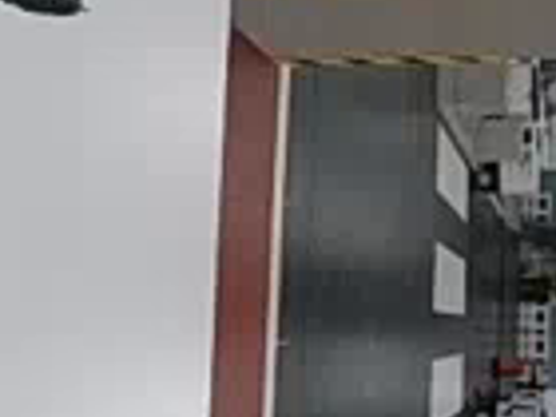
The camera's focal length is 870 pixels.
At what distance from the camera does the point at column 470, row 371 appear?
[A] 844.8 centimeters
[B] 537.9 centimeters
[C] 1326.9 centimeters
[A] 844.8 centimeters
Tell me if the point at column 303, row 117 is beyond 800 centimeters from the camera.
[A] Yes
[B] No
[B] No
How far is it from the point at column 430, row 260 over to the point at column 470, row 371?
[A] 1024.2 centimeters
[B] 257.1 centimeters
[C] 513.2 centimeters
[B] 257.1 centimeters
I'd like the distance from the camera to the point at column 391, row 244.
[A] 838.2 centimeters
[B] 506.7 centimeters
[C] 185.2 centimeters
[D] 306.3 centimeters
[B] 506.7 centimeters
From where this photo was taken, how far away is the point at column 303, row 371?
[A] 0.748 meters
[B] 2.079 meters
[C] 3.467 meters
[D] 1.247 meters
[C] 3.467 meters
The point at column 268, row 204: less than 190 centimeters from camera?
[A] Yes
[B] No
[B] No
